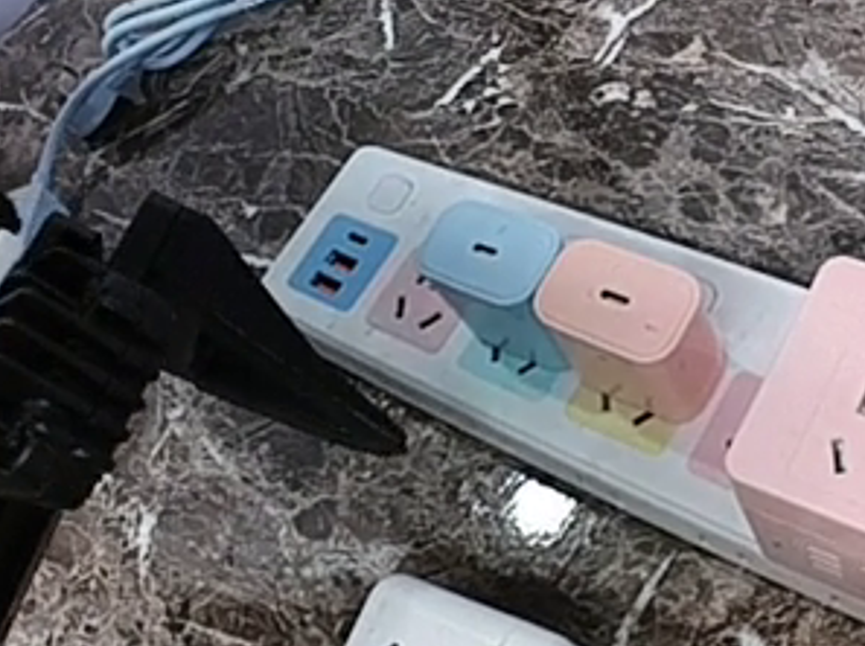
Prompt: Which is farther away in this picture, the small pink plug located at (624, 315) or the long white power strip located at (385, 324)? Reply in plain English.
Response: Of the small pink plug located at (624, 315) and the long white power strip located at (385, 324), the one farther from the camera is the long white power strip.

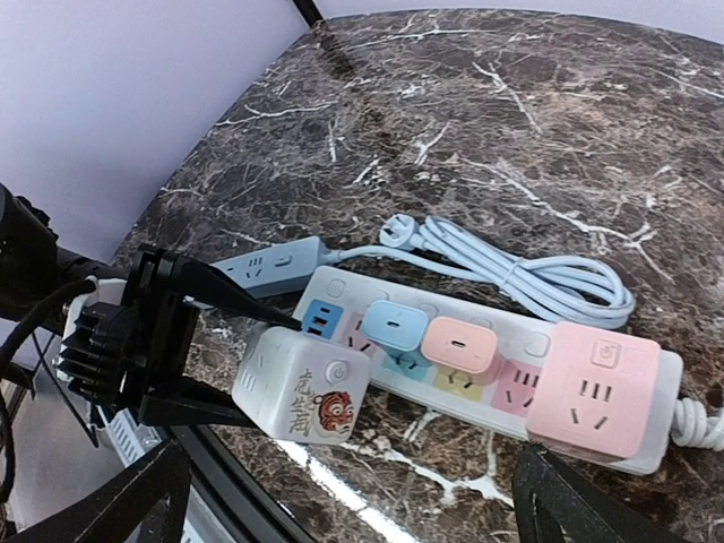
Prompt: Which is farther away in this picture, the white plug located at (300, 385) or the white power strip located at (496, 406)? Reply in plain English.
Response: Of the white plug located at (300, 385) and the white power strip located at (496, 406), the one farther from the camera is the white power strip.

